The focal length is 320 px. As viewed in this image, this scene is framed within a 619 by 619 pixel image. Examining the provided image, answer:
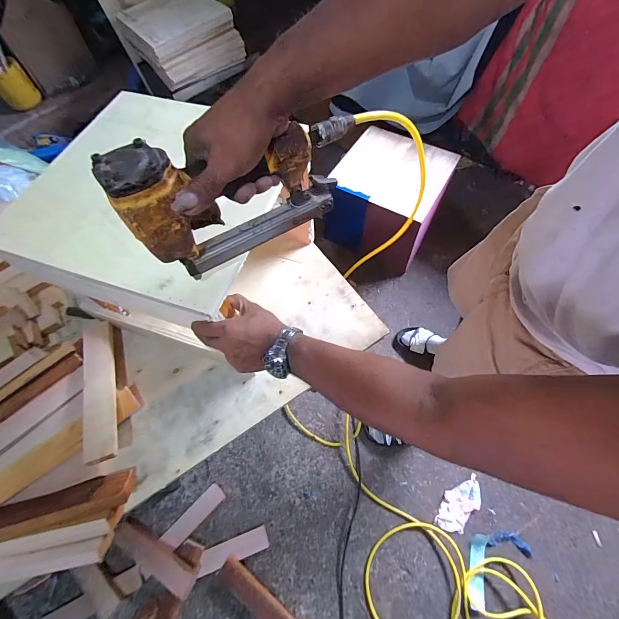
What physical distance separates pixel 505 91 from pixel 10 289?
1884 mm

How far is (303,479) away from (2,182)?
165.6 cm

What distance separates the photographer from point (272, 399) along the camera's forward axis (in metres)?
0.696

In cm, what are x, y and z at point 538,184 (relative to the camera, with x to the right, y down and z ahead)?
(113.7, -62.0, 158.3)

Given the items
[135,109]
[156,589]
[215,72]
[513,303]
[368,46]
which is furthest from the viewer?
[215,72]

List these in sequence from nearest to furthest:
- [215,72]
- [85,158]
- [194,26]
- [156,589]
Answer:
[85,158]
[156,589]
[194,26]
[215,72]

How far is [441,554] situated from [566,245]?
105.6 cm

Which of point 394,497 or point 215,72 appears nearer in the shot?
point 394,497

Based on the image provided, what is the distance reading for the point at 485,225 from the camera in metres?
1.536

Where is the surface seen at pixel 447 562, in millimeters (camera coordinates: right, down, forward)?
(416, 767, 963)

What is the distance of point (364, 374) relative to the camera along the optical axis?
1.164ft

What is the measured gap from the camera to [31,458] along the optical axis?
593 millimetres

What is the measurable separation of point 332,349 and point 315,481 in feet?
2.835

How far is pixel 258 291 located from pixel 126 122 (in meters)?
0.427

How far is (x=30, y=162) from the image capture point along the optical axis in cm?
151.6

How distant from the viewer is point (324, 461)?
109.7cm

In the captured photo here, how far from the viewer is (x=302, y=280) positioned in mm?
818

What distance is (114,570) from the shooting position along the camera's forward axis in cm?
97.5

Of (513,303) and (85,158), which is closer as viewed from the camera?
(513,303)

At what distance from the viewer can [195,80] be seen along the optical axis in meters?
1.606

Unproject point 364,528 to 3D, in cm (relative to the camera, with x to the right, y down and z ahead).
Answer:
(17.2, 69.1, 100.4)

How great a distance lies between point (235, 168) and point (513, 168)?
181.8 centimetres
